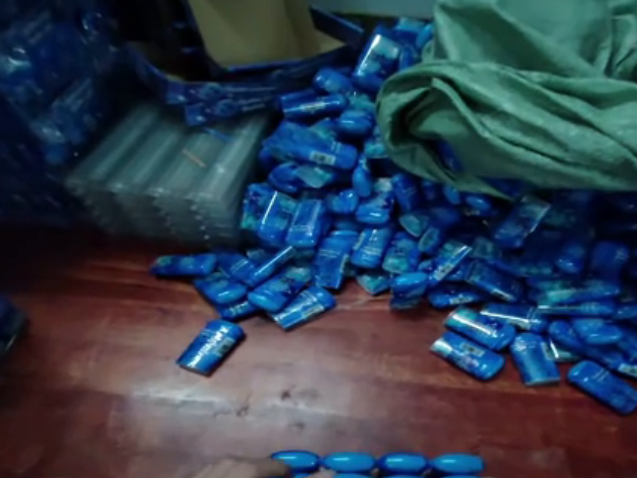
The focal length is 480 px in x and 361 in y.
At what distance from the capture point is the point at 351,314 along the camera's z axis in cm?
50.0

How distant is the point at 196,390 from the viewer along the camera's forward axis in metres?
0.44

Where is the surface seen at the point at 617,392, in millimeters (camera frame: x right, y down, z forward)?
(281, 189, 395)

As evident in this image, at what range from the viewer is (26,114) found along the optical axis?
47.9 cm

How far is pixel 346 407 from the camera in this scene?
1.361 feet

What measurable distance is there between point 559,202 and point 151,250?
0.48m

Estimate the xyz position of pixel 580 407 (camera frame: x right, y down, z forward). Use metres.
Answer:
(0.247, 0.209, 0.398)

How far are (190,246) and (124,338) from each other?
17.3 centimetres

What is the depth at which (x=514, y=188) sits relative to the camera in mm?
469

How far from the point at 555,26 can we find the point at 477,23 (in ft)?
0.20

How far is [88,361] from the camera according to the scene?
47.1cm

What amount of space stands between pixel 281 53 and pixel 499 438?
0.58 metres

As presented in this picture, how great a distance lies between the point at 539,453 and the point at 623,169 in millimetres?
318

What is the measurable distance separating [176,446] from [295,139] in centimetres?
40.0

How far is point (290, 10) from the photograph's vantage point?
0.59 metres

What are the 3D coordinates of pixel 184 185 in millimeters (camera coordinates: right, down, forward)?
(-130, -67, 515)

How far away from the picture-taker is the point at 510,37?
0.42 metres

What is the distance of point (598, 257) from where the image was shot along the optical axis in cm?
45.4
